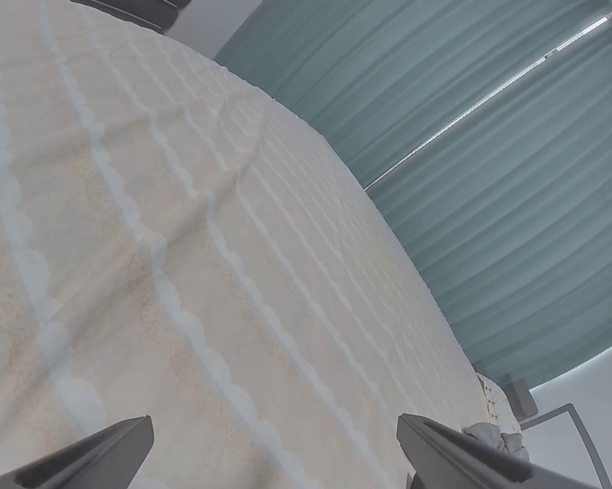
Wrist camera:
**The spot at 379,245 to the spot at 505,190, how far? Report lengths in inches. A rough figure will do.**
44 inches

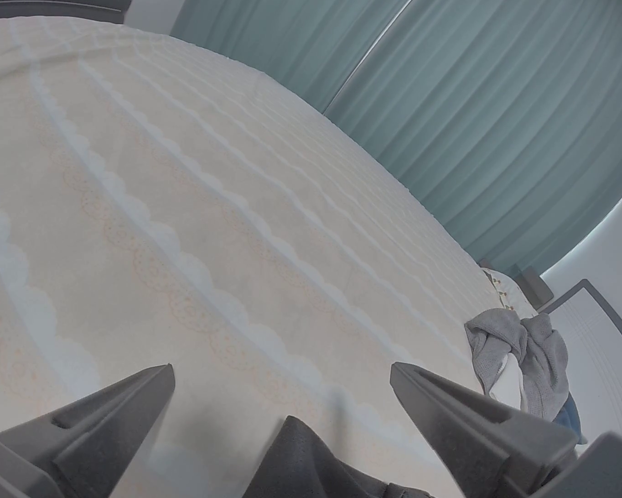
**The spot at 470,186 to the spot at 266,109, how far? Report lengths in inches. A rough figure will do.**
50 inches

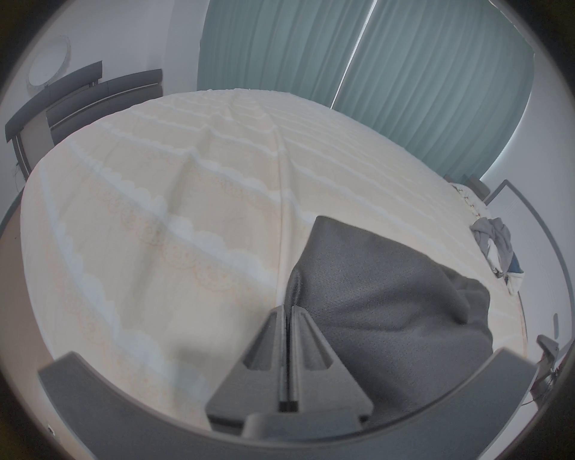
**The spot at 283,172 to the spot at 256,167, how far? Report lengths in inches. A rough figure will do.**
1 inch

